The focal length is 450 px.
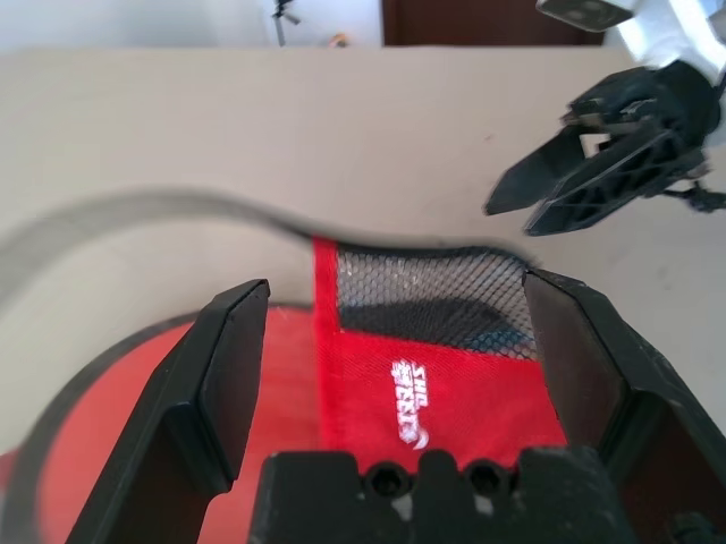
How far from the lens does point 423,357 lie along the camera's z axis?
0.26 m

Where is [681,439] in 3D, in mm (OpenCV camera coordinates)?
(48, 25, 67)

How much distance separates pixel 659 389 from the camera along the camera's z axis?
2.86 inches

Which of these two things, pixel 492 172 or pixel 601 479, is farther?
pixel 492 172

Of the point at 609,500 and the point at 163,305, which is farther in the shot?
the point at 163,305

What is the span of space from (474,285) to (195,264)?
0.21m

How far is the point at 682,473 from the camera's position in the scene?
6.7 centimetres

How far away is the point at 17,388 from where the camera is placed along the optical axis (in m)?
0.27

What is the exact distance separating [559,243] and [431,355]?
0.16 meters

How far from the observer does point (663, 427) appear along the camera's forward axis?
7.1cm

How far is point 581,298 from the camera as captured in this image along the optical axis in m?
0.10

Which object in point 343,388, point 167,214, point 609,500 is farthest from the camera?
point 167,214

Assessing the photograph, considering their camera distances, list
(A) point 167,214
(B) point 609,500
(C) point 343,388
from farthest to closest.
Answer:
1. (A) point 167,214
2. (C) point 343,388
3. (B) point 609,500

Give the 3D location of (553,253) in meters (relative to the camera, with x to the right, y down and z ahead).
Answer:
(0.141, -0.016, 0.332)

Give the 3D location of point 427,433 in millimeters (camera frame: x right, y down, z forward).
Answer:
(32, 80, 224)

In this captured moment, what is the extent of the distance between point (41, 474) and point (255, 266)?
0.18m

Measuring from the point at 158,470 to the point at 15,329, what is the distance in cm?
30.7

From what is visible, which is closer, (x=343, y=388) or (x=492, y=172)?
(x=343, y=388)

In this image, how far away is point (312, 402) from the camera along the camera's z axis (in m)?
0.24

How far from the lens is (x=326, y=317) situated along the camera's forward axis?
0.944ft

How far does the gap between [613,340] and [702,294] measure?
10.94 inches

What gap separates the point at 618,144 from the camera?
230 millimetres
